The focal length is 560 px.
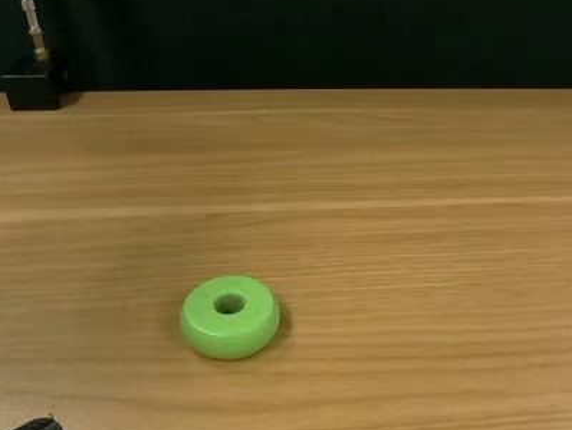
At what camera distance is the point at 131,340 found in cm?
31.0

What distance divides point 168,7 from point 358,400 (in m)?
0.56

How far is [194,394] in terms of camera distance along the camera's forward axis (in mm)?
277

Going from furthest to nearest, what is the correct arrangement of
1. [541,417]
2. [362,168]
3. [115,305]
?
[362,168] → [115,305] → [541,417]

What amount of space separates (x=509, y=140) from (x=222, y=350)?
35.3 centimetres

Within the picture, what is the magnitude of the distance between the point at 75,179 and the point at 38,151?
2.52 inches

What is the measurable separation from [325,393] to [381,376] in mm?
32

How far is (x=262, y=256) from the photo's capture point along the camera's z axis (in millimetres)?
369

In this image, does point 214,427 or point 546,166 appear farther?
point 546,166

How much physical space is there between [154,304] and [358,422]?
141 mm

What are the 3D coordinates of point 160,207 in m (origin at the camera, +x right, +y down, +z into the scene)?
(-0.091, -0.005, 0.420)

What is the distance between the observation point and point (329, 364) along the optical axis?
0.29 metres

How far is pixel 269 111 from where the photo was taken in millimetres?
561

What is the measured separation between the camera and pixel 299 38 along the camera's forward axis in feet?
2.28

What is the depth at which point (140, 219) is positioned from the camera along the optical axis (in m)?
0.41

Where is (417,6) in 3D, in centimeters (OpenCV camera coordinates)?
(15.8, -25.0, 67.1)

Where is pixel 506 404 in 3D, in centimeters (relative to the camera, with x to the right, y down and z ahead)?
(11.0, 9.5, 26.5)

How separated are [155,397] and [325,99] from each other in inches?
15.26

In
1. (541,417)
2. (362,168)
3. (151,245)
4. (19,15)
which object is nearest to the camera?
(541,417)

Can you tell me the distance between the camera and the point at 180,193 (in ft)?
1.43

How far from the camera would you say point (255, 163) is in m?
0.47

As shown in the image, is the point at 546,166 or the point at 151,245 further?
the point at 546,166

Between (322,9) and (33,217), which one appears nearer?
(33,217)
